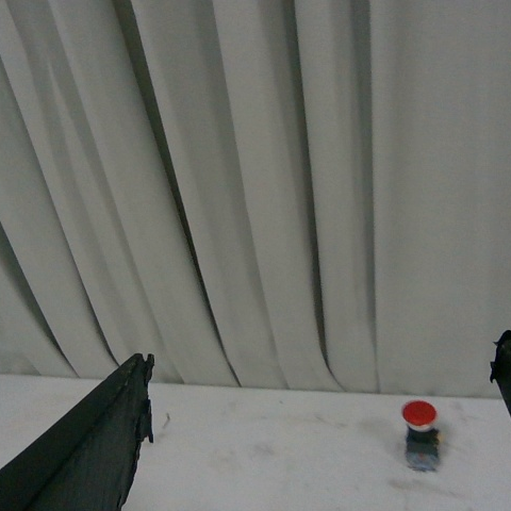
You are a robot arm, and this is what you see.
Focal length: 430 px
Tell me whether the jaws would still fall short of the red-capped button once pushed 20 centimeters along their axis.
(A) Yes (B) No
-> A
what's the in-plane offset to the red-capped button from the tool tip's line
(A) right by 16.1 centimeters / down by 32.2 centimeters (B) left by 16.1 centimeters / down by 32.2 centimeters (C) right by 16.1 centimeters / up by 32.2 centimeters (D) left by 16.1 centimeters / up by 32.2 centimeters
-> A
